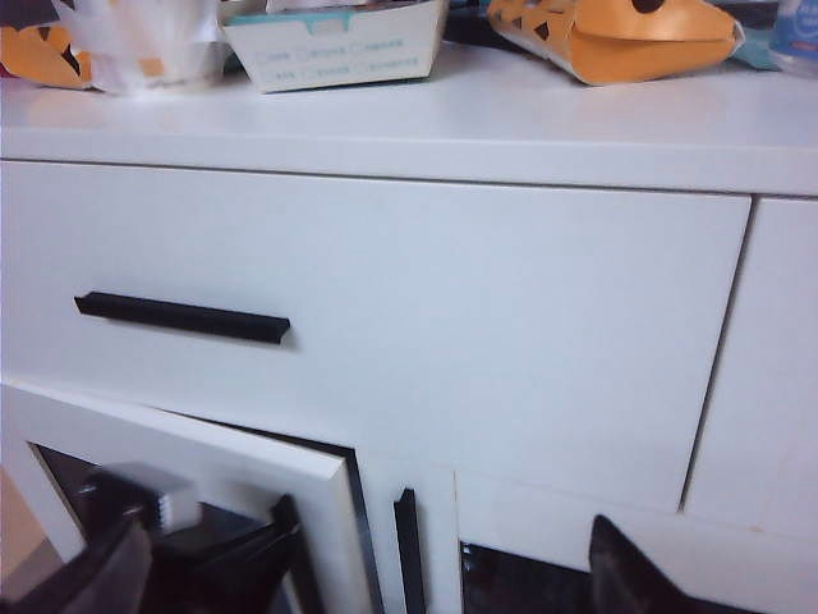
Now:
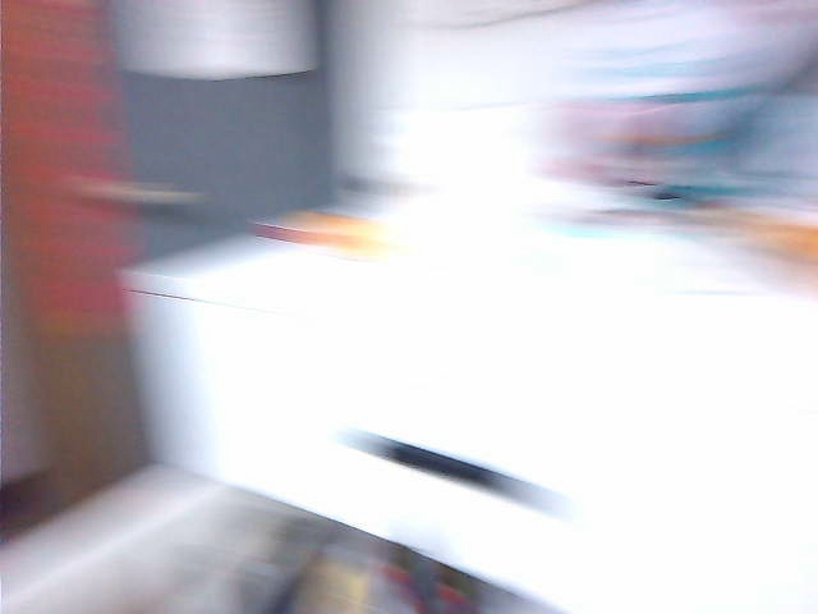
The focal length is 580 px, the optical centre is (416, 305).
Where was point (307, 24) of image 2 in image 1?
out of view
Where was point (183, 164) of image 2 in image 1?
out of view
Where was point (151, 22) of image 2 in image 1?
out of view
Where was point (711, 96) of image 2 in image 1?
out of view
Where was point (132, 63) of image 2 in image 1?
out of view
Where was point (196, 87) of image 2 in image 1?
out of view
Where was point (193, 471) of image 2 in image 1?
out of view
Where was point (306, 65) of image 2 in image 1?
out of view
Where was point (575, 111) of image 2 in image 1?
out of view
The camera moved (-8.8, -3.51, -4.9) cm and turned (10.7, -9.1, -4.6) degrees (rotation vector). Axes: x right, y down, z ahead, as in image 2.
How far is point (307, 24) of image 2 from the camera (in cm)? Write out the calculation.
Match in image 1: out of view, so can't triangulate
Depth ≈ 99.3 cm
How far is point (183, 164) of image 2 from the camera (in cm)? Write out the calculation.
Match in image 1: out of view, so can't triangulate
Depth ≈ 91.7 cm
